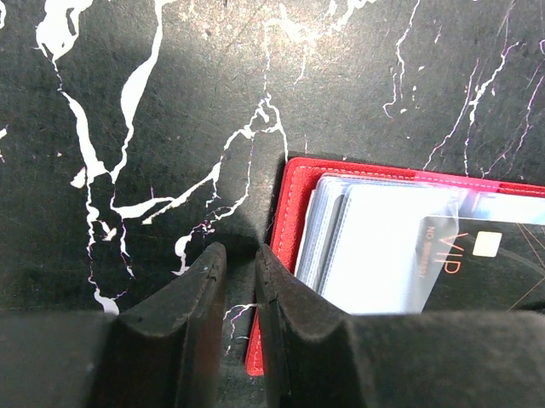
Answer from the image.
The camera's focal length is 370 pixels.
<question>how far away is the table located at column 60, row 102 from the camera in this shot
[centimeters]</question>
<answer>11.5 centimeters.</answer>
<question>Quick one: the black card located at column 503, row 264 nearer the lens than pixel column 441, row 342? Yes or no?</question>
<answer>No.</answer>
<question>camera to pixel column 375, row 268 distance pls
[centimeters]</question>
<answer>15.8 centimeters.</answer>
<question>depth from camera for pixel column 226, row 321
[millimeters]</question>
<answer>162 millimeters.</answer>
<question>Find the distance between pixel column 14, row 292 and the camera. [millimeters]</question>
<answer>131 millimeters.</answer>
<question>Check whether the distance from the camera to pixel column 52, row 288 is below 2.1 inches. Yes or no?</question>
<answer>No.</answer>
